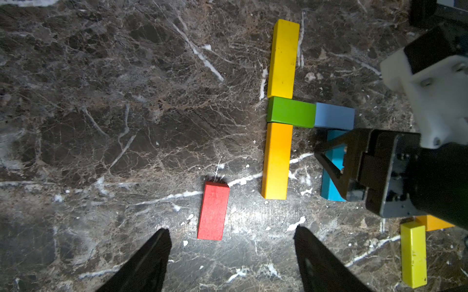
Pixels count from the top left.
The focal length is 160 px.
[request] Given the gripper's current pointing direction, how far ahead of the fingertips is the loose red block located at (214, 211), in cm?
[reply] 7.6 centimeters
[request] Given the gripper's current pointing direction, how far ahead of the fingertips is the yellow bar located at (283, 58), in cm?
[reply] 16.6 centimeters
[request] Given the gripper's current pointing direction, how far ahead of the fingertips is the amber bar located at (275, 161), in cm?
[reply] 11.2 centimeters
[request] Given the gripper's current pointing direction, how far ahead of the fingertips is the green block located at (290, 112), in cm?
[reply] 13.9 centimeters
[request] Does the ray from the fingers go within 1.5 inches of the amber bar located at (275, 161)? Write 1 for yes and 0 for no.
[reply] 0
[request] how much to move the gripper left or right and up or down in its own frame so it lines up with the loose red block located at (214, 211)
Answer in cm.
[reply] Left: 1.9 centimeters and down: 6.9 centimeters
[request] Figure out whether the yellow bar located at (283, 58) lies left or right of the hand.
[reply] Right
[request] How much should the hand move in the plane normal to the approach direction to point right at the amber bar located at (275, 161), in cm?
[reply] Right: 5.7 centimeters and down: 2.6 centimeters
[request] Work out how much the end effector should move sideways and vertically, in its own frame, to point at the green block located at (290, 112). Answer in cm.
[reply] Right: 7.7 centimeters and up: 2.5 centimeters
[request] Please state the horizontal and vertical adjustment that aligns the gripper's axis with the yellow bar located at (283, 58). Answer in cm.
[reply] Right: 6.7 centimeters and up: 8.3 centimeters
